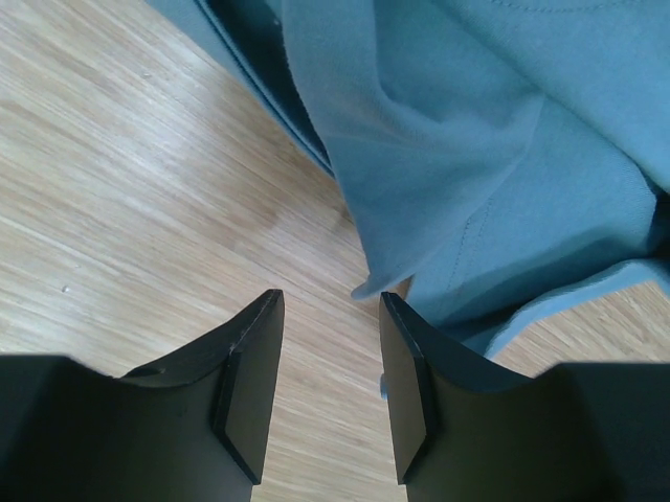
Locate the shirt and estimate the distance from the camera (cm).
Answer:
(471, 157), 13.3 cm

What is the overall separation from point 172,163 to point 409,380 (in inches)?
4.73

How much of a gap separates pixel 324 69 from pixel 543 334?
0.206 meters

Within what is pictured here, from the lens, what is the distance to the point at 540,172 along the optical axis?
5.79 inches

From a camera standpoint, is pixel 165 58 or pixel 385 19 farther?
pixel 165 58

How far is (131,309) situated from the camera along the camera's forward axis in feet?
0.604

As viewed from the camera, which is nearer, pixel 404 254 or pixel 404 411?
pixel 404 411

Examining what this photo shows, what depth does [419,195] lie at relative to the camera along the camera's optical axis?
14.3 cm

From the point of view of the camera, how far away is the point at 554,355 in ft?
0.808

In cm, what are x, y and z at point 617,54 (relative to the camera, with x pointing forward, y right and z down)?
(12.3, 8.5, -5.9)

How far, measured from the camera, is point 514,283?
183mm

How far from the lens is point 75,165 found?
0.150m

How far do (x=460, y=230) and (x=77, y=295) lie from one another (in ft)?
0.540

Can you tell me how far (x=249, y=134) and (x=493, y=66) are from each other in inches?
3.43

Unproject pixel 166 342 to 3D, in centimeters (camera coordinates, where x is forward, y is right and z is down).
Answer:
(19.7, -8.2, 4.4)

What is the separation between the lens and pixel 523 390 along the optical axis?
4.2cm

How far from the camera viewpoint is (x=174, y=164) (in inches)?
6.13

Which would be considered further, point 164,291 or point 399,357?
point 164,291
